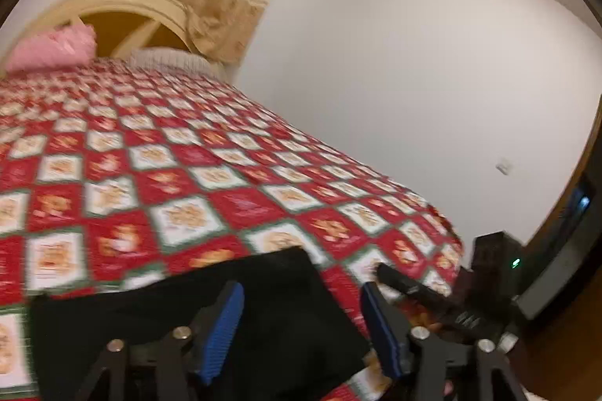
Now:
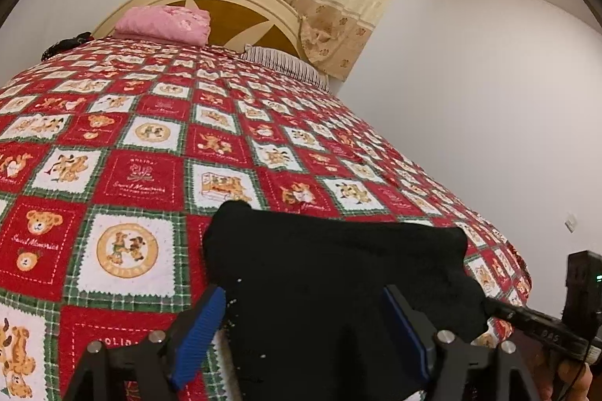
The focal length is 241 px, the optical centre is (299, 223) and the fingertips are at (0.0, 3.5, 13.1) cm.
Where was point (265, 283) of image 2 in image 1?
[63, 365]
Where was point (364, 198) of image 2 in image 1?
[200, 221]
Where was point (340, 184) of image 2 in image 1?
[173, 209]
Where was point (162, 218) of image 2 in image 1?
[11, 312]
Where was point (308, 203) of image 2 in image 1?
[125, 252]
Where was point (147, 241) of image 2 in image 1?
[9, 338]
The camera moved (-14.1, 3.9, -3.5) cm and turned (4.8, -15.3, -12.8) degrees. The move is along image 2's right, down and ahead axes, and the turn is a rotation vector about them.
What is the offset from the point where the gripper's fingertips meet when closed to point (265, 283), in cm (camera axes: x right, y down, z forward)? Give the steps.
Same point in image 1: (63, 365)
Lens distortion: too large to triangulate
Depth ≈ 15.2 cm
Right of the camera = (x - centre x) · depth / focal length = (265 - 299) · 15.2 / 241 = -2.1 cm
Down from the camera = (y - centre y) · depth / focal length = (283 - 223) · 15.2 / 241 = 3.8 cm
From the fingertips = (right, down, depth) - fingertips = (-2.1, 3.8, 15.2) - (0.0, 3.5, 13.1) = (-2.1, 0.3, 2.1) cm
Would the fingertips close on that exact spot? no
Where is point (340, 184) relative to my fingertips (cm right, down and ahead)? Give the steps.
Same point in image 1: (173, 209)
Lens distortion: too large to triangulate
Depth ≈ 35.7 cm
Right of the camera ≈ 6.2 cm
Down from the camera ≈ -6.0 cm
From the fingertips = (right, down, depth) - fingertips = (6.2, -6.0, 35.7) - (0.0, 3.5, 13.1) = (6.2, -9.5, 22.6) cm
Would the fingertips close on that exact spot? no
